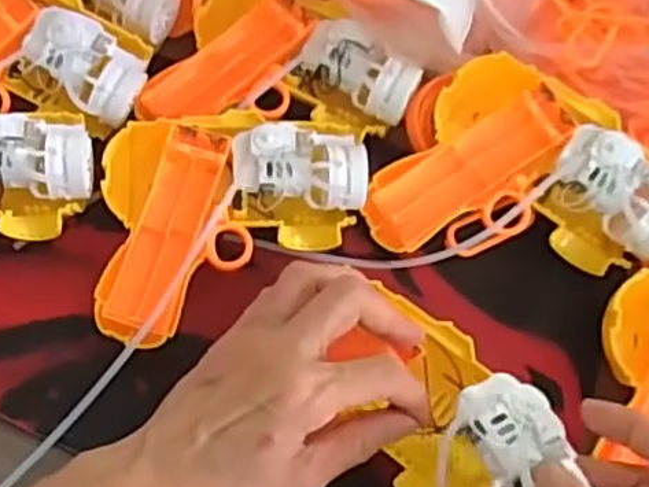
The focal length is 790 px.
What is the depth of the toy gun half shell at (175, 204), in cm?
40.5
